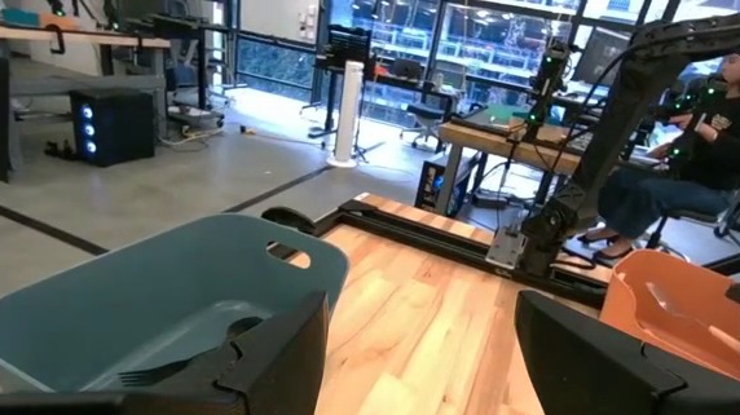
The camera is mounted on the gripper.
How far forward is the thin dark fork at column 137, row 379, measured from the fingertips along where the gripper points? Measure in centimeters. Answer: Still 22.3 centimeters.
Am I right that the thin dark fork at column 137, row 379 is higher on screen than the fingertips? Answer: No.
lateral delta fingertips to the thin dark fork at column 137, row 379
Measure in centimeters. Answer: About 24.3 centimeters left.
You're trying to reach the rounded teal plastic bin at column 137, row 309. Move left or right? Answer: The rounded teal plastic bin at column 137, row 309? left.
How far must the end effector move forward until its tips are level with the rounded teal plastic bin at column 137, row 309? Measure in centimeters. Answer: Around 26.0 centimeters to go.
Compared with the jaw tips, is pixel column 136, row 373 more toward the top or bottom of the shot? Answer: Pixel column 136, row 373 is closer to the bottom edge than the jaw tips.
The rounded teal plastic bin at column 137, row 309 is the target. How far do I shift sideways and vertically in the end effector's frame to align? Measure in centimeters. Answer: It's 25.2 centimeters left and 15.0 centimeters down.
